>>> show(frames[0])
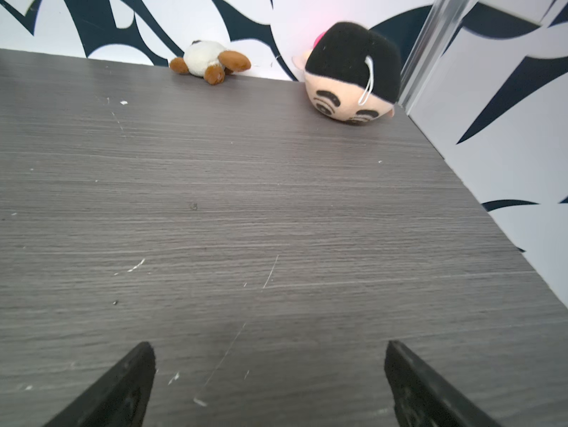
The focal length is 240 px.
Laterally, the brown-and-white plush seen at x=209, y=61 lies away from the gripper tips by 8.0 centimetres to the left.
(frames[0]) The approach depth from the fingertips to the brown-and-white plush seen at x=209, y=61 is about 32.0 centimetres.
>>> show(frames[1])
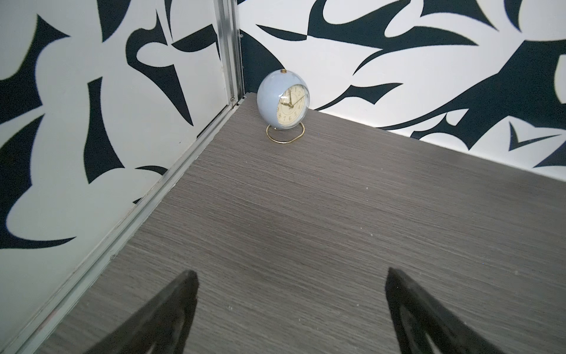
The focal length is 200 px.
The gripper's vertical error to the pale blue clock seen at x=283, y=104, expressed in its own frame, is 3.4 centimetres up.
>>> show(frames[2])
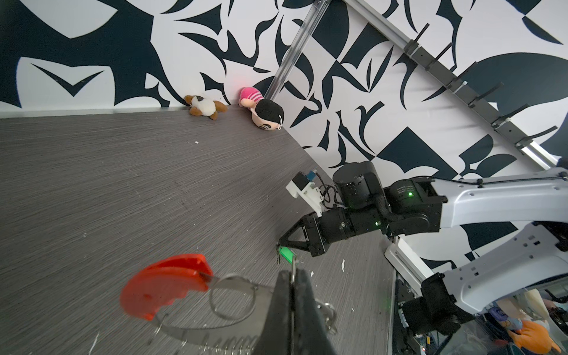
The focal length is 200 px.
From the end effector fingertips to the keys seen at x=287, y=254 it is 34.7 centimetres.
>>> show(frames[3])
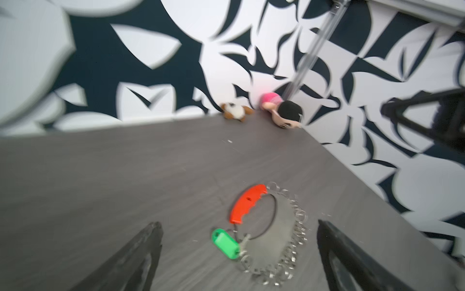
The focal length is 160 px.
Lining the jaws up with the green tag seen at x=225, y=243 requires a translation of 1.8 centimetres to the left and 16.5 centimetres down.
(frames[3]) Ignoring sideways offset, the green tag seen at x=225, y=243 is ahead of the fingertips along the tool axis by 10.0 centimetres.
